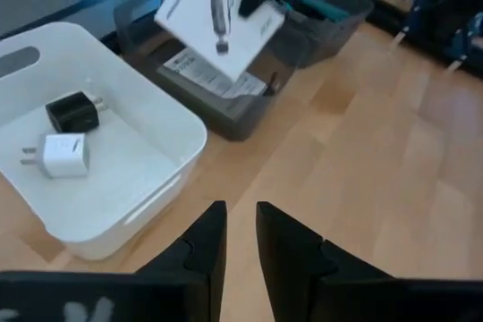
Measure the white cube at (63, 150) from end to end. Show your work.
True span ≈ 4.0 cm
Endpoints: (63, 133), (63, 177)
Span in the image = 177 - 133 = 44 px
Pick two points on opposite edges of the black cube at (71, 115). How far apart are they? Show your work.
True span ≈ 4.3 cm
Endpoints: (52, 123), (95, 106)
Span in the image = √((95 - 52)² + (123 - 106)²) = 46 px
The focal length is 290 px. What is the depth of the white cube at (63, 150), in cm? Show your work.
Distance from the camera = focal length · true span / span in the image = 290 · 4.0 / 44 = 26.4 cm
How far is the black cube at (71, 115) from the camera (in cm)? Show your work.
Distance from the camera = focal length · true span / span in the image = 290 · 4.3 / 46 = 27.1 cm
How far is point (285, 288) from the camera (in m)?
0.07
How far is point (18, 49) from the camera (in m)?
0.26
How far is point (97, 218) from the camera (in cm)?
26.1
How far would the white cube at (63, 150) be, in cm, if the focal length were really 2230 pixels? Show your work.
Distance from the camera = focal length · true span / span in the image = 2230 · 4.0 / 44 = 202.7 cm
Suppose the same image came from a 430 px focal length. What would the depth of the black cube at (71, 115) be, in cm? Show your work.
Distance from the camera = focal length · true span / span in the image = 430 · 4.3 / 46 = 40.2 cm
